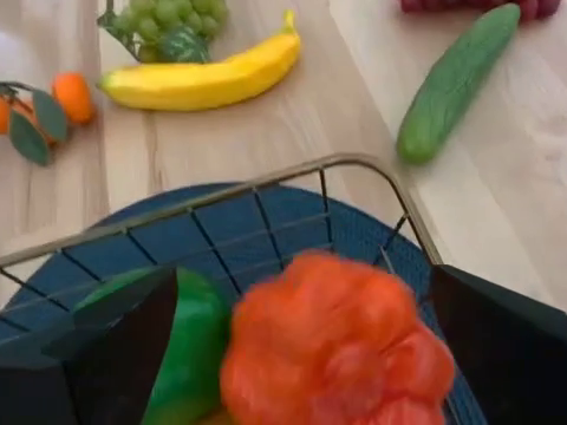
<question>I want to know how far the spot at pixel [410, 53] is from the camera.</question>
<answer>Approximately 33.6 cm</answer>
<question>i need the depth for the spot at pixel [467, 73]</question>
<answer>Approximately 27.9 cm</answer>
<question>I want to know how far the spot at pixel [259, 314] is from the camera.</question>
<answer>Approximately 12.8 cm</answer>
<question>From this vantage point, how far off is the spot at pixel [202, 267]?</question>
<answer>Approximately 27.2 cm</answer>
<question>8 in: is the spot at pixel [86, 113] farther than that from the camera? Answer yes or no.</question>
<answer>Yes</answer>
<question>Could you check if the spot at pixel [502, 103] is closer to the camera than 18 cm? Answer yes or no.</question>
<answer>No</answer>
